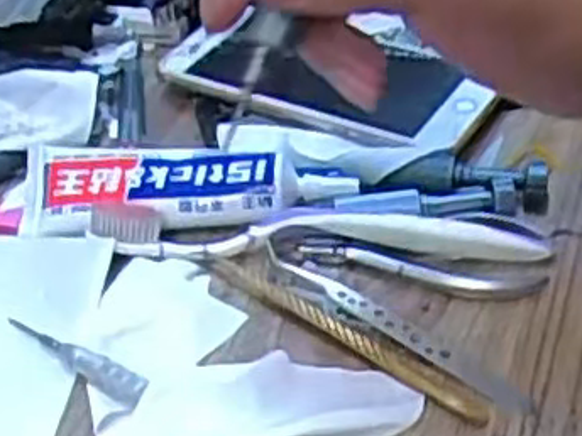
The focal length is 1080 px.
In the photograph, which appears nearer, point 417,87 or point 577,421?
point 577,421

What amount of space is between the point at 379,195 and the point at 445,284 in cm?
5.2

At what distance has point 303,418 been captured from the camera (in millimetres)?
351

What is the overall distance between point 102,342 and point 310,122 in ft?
0.506

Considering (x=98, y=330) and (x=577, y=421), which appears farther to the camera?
(x=98, y=330)

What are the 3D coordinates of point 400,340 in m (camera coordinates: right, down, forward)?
(0.039, 0.044, 0.390)

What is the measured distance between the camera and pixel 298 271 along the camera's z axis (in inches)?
16.29

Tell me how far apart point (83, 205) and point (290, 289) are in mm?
97

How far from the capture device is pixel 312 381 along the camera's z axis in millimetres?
381

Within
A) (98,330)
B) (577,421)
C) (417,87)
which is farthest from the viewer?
(417,87)

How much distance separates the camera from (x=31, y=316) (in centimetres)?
40.8

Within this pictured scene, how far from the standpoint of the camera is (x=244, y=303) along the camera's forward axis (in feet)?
1.366

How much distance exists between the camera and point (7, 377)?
39.1cm

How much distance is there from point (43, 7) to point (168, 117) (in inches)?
3.43

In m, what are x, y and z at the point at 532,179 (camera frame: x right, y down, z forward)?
(0.099, -0.015, 0.456)

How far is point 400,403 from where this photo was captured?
0.364m

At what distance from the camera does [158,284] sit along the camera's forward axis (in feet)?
1.389

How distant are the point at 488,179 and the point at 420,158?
0.030m

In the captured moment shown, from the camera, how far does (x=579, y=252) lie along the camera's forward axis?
43.3 cm

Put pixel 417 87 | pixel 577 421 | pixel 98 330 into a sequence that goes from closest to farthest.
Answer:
1. pixel 577 421
2. pixel 98 330
3. pixel 417 87

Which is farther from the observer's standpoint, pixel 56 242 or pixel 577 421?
pixel 56 242

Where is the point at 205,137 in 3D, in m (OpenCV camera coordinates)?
(-0.040, -0.037, 0.510)

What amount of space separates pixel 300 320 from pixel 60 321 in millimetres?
91
